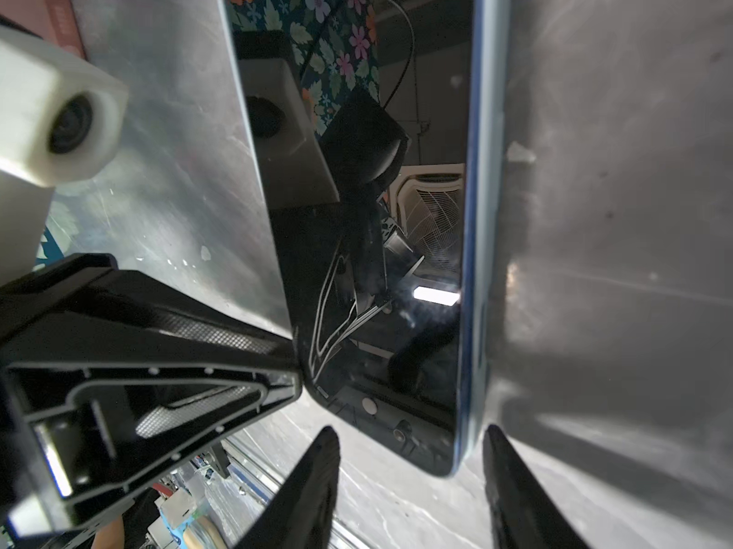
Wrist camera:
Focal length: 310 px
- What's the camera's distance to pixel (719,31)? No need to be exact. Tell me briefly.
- About 0.04 meters.
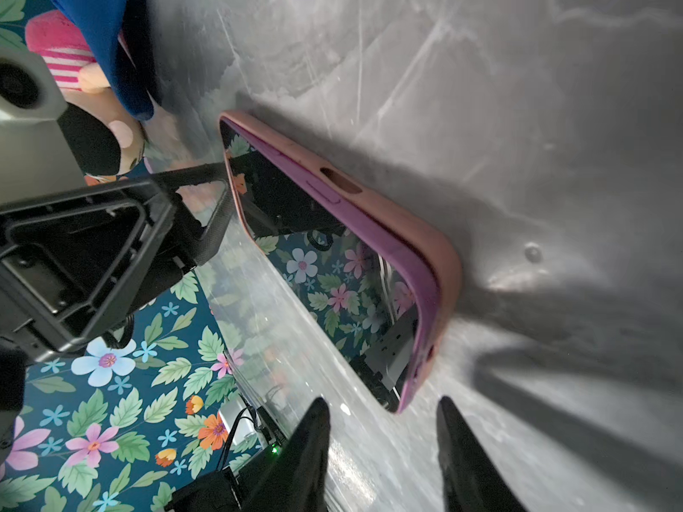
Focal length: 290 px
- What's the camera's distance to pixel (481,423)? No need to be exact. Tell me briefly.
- About 0.10 meters.
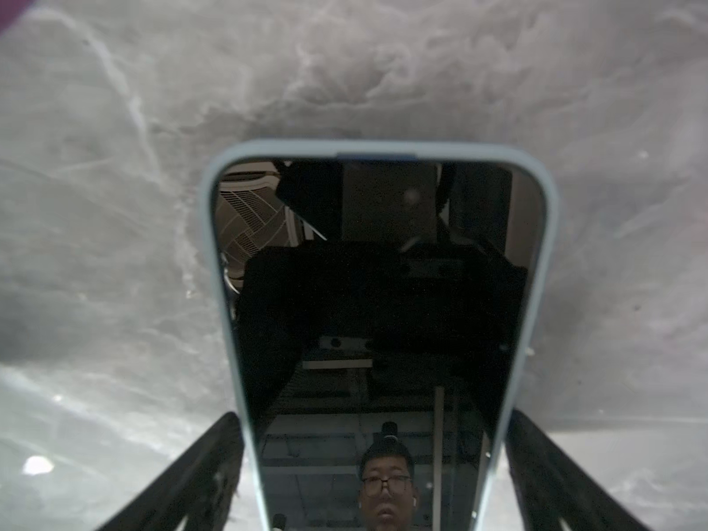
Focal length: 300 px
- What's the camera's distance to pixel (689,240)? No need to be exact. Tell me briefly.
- About 0.07 meters.
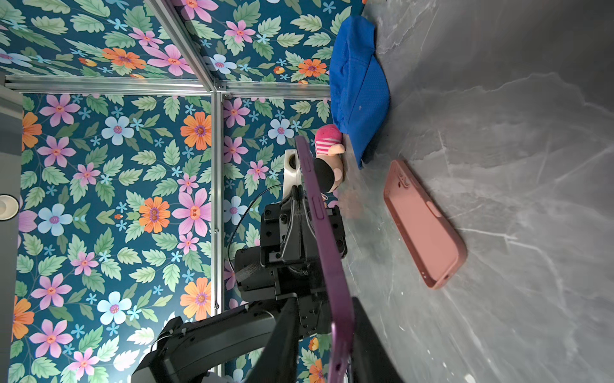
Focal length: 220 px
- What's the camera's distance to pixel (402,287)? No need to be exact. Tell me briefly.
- About 0.32 meters.
